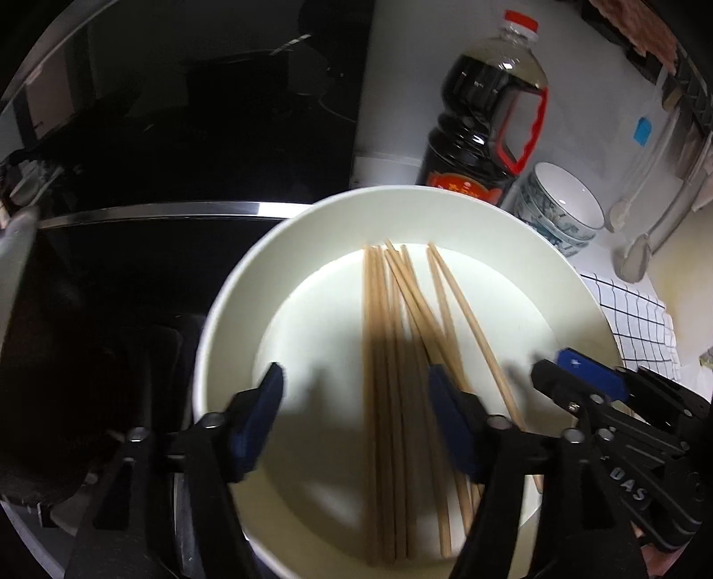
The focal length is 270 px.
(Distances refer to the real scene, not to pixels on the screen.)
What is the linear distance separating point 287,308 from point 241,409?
0.116 meters

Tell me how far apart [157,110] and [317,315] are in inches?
10.41

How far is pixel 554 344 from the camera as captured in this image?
203mm

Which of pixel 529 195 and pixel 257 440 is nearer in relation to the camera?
pixel 257 440

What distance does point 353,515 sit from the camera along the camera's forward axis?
12.4 cm

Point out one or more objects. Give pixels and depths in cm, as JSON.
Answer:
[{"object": "white plate", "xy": [232, 312], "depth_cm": 13.6}]

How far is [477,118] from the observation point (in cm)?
17.2

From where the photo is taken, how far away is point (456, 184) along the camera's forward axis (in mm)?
222

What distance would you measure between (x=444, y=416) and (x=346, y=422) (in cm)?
8.5

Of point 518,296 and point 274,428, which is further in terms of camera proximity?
point 518,296

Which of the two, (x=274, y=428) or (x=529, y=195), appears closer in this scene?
(x=274, y=428)

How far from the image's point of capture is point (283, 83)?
16.8 cm

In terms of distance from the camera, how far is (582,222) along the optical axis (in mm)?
214

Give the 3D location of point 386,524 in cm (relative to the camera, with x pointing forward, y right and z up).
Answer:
(12.1, 1.8, -13.5)

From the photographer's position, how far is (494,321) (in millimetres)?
210

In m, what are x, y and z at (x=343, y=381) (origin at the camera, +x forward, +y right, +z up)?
(0.171, -0.009, -0.054)

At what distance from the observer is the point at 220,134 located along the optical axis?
0.205 meters

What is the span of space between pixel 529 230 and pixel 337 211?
16.1cm
